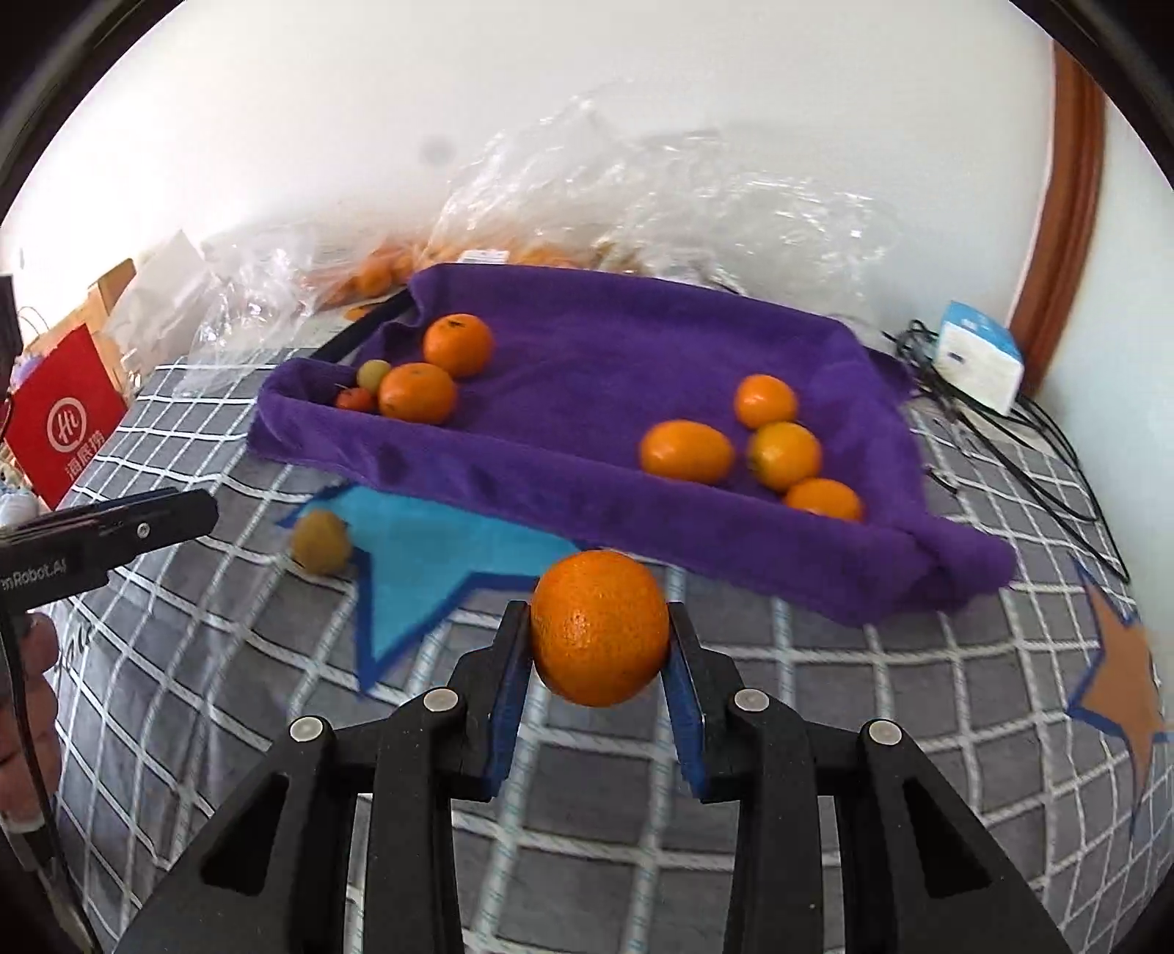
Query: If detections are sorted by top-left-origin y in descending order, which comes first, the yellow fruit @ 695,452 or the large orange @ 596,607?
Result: The large orange.
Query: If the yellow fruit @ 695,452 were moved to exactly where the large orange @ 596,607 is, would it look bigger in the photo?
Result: Yes.
